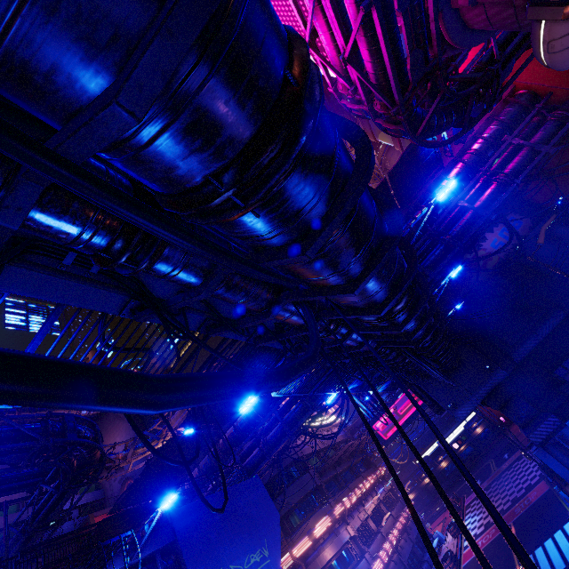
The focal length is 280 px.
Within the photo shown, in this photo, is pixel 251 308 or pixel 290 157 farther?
pixel 251 308

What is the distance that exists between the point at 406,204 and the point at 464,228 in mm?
4037

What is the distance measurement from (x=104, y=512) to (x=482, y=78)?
179 feet

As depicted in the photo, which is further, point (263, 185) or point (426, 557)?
point (426, 557)

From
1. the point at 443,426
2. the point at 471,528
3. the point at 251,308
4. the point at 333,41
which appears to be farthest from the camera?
the point at 443,426

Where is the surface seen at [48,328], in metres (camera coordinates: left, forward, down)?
(3.38, 4.08, 0.63)

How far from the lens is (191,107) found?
1729mm

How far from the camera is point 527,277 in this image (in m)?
25.8

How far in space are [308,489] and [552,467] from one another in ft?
65.1

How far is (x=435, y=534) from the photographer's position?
33.7 metres

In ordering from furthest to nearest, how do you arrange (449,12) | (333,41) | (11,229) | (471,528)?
1. (471,528)
2. (333,41)
3. (449,12)
4. (11,229)

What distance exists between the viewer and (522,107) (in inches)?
754

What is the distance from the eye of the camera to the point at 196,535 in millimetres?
13828

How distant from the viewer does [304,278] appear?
166 inches

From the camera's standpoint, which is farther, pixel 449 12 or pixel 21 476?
pixel 21 476

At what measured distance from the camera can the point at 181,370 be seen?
6402 millimetres

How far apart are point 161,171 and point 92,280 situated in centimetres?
253

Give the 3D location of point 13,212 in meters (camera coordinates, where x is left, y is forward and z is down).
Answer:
(1.98, 2.08, -0.52)

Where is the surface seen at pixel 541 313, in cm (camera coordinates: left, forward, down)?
(-2208, 2441, 248)

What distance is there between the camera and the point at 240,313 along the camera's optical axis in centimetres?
585

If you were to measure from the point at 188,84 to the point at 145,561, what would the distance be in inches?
723

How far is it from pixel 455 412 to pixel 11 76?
31442 millimetres

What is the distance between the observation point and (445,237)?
19.1 metres
